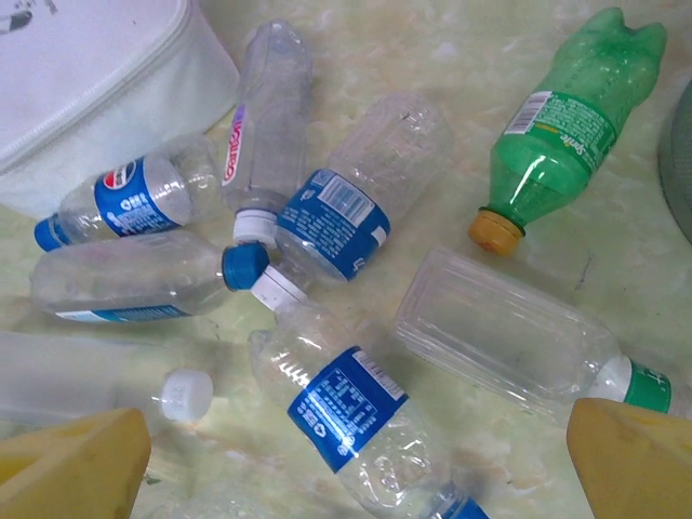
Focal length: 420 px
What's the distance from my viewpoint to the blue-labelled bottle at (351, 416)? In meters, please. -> 0.209 m or so.
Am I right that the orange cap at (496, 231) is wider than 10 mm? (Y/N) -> Y.
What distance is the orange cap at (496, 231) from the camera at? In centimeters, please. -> Roughly 25.0 cm.
